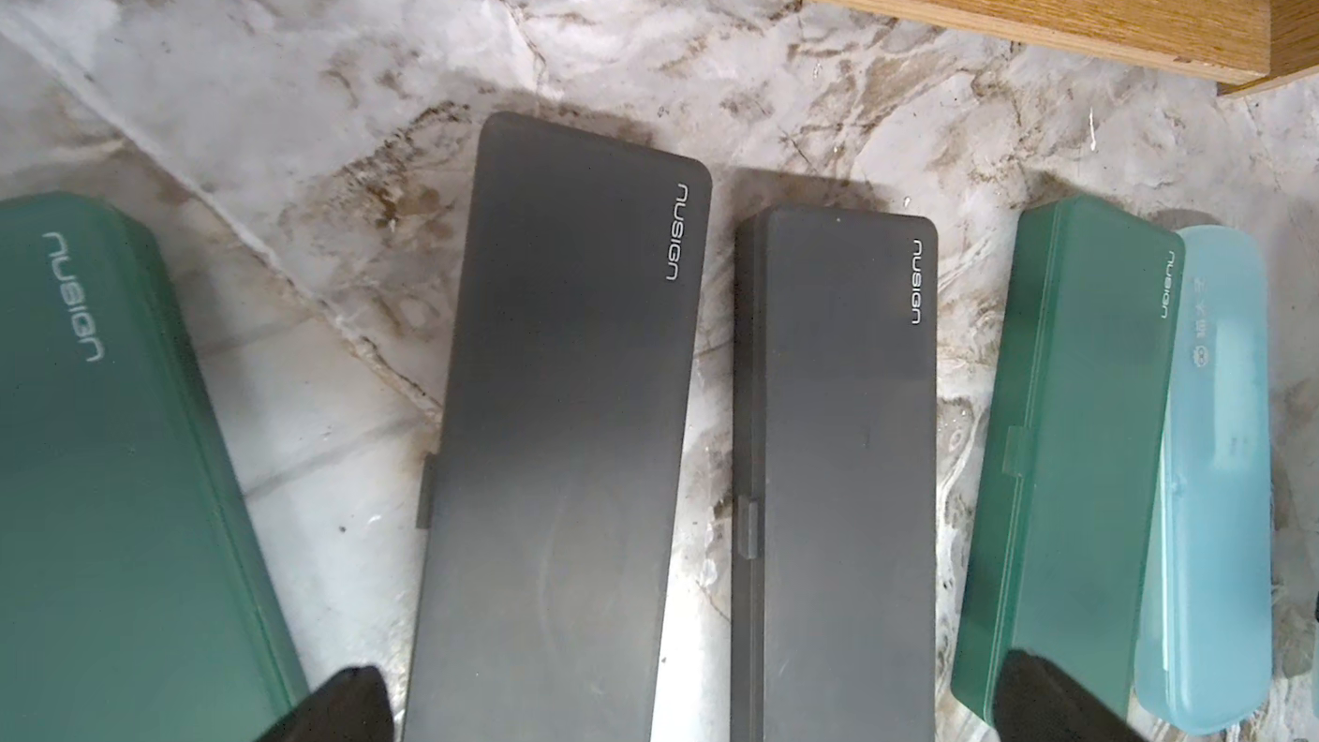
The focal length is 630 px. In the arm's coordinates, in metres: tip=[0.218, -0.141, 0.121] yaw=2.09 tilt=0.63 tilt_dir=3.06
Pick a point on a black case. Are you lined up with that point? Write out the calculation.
Black case: pixel (832, 573)
Going straight down, the gripper lands at: (573, 541)
Gap right in the image ~ 0.084 m
Gap up in the image ~ -0.018 m
Image right, in the arm's axes = (cos(yaw), sin(yaw)) = (cos(2.09), sin(2.09)) = (-0.496, 0.868)
Image up, in the arm's axes = (-sin(yaw), cos(yaw)) = (-0.868, -0.496)
Move = gap right * image right + gap up * image up = 0.084 * (-0.496, 0.868) + (-0.018) * (-0.868, -0.496) = (-0.026, 0.082) m
Target = tip + move = (0.218, -0.141) + (-0.026, 0.082) = (0.192, -0.059) m
Distance to move = sqrt((-0.026)**2 + 0.082**2) = 0.086 m
Lined up (within 0.02 m)? 0.086 >= 0.02, so no
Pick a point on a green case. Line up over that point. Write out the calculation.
Green case: pixel (1063, 511)
Going straight down, the gripper lands at: (573, 541)
Gap right in the image ~ 0.189 m
Gap up in the image ~ -0.008 m (measured in the arm's xy plane; from this camera angle, the point appears above the landing spot)
Image right, in the arm's axes = (cos(yaw), sin(yaw)) = (cos(2.09), sin(2.09)) = (-0.496, 0.868)
Image up, in the arm's axes = (-sin(yaw), cos(yaw)) = (-0.868, -0.496)
Move = gap right * image right + gap up * image up = 0.189 * (-0.496, 0.868) + (-0.008) * (-0.868, -0.496) = (-0.087, 0.168) m
Target = tip + move = (0.218, -0.141) + (-0.087, 0.168) = (0.131, 0.027) m
Distance to move = sqrt((-0.087)**2 + 0.168**2) = 0.189 m
Lined up already (within 0.02 m)? 0.189 >= 0.02, so no
